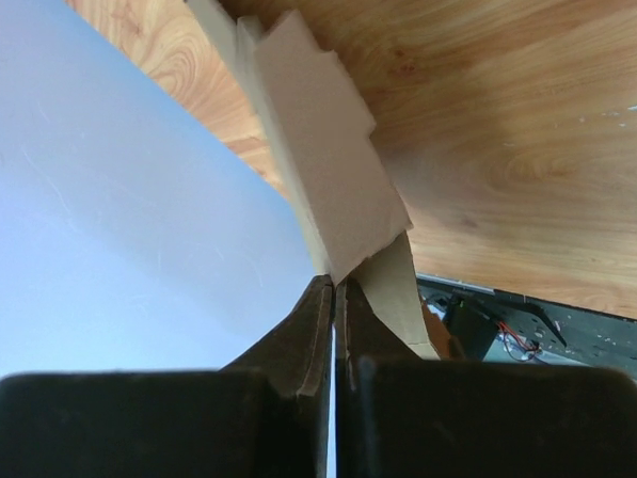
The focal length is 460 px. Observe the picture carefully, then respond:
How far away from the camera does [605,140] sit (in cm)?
22.1

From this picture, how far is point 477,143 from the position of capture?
28.8 cm

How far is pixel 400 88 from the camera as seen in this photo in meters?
0.289

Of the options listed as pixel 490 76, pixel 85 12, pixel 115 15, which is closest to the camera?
pixel 490 76

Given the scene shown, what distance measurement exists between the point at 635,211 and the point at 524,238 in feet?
0.343

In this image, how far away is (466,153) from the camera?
0.304m

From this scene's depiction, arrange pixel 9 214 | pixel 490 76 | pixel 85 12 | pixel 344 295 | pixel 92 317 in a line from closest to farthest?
pixel 344 295 < pixel 490 76 < pixel 85 12 < pixel 9 214 < pixel 92 317

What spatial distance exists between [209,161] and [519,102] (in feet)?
1.726

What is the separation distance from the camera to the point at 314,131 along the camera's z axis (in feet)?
0.565

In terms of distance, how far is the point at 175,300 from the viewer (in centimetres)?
68.6

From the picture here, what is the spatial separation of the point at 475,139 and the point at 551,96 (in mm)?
67

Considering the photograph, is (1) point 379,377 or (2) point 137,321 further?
(2) point 137,321

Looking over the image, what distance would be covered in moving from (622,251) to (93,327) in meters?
0.628

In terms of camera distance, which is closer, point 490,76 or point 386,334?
point 386,334

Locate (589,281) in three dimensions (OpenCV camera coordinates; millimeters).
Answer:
(210, 33, 347)

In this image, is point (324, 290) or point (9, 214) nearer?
point (324, 290)

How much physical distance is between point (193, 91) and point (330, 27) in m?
0.296

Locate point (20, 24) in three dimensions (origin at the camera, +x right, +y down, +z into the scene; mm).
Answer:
(-368, -266, 568)

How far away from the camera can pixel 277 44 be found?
7.82 inches

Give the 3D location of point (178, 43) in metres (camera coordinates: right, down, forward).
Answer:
(-0.134, -0.188, 0.438)

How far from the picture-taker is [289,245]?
2.499 feet

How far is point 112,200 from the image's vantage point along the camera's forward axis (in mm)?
636

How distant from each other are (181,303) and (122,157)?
8.90 inches
